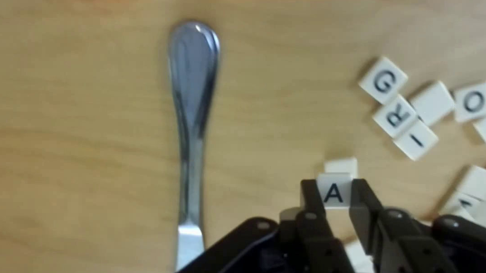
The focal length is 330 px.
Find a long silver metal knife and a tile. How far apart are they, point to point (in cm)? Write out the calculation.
Long silver metal knife: pixel (194, 42), depth ≈ 16.2 cm
Tile: pixel (383, 81), depth ≈ 17.3 cm
Offset across the image ≈ 9.7 cm
Depth offset = 17.3 - 16.2 = 1.1 cm
Distance = sqrt(offset across the image^2 + depth offset^2) = sqrt(9.7^2 + 1.1^2) = 9.8 cm
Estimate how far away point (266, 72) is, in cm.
17.4
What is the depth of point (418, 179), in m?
0.201
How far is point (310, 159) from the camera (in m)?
0.194
